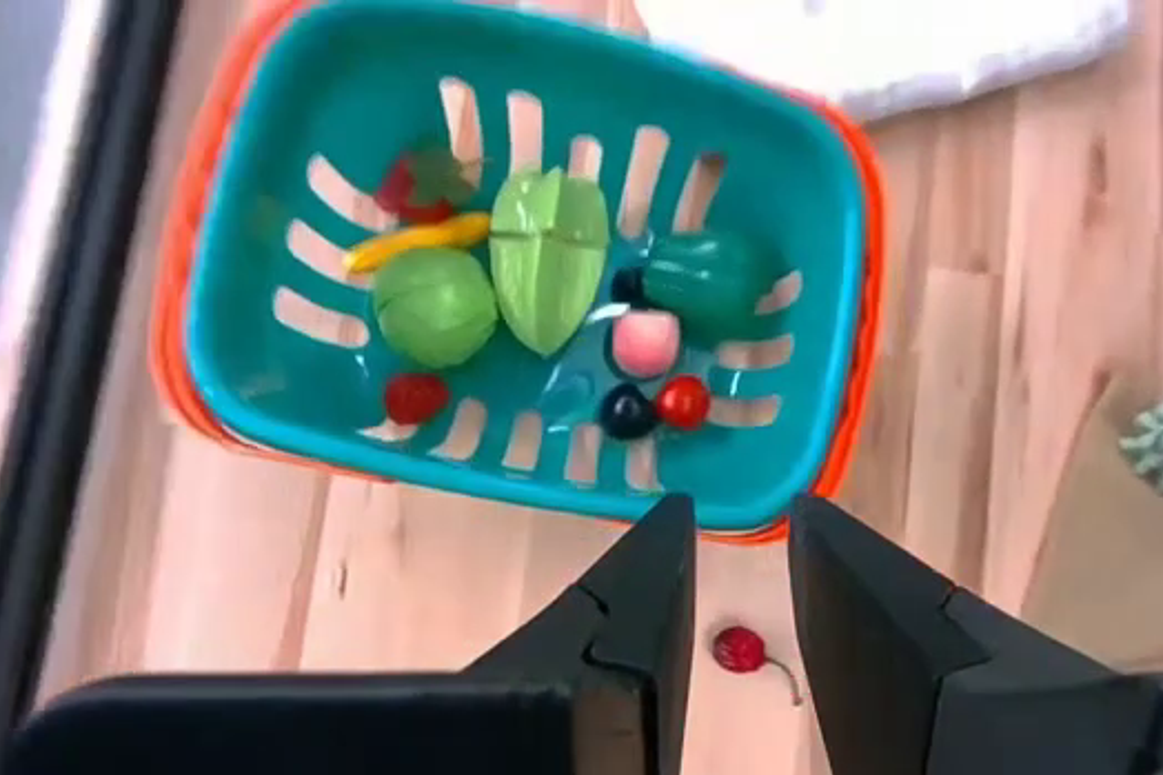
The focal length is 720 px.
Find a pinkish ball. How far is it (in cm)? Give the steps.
Pixel: (646, 329)
Edges: (646, 311), (646, 378)
Apparent size = 378 - 311 = 67 px
Actual size ≈ 2.9 cm
Depth = focal length * actual size / apparent size = 720 * 2.9 / 67 = 31.2 cm
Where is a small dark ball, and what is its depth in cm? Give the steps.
Pixel: (626, 409)
Edges: (601, 425), (649, 401)
Apparent size = sqrt((649 - 601)^2 + (425 - 401)^2) = 54 px
Actual size ≈ 2.4 cm
Depth = focal length * actual size / apparent size = 720 * 2.4 / 54 = 32.0 cm
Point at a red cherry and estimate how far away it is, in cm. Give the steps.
Pixel: (413, 398)
Edges: (385, 399), (447, 399)
Apparent size = 447 - 385 = 62 px
Actual size ≈ 2.5 cm
Depth = focal length * actual size / apparent size = 720 * 2.5 / 62 = 29.0 cm
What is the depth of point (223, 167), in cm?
23.2
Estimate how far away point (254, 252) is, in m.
0.250
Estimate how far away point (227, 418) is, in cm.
21.6
